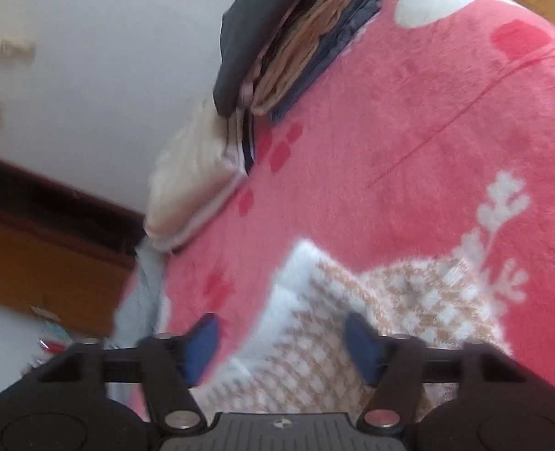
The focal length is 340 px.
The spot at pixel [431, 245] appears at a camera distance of 185 millimeters.
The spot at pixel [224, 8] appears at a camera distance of 1096 millimeters.
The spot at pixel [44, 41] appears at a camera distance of 1073 millimeters.
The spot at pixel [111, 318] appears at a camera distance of 2068 millimeters.
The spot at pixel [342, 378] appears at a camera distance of 152 millimeters.
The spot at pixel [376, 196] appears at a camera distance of 242 millimeters.
